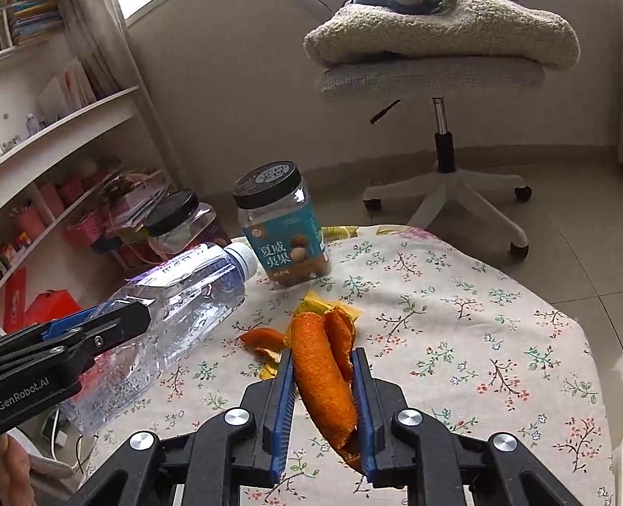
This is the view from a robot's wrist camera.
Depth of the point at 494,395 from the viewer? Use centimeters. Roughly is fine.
24
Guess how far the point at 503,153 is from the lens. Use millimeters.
1065
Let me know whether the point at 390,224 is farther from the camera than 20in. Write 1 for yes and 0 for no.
1
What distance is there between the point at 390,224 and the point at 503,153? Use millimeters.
623
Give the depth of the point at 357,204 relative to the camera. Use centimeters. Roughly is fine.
113
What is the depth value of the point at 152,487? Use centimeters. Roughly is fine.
5
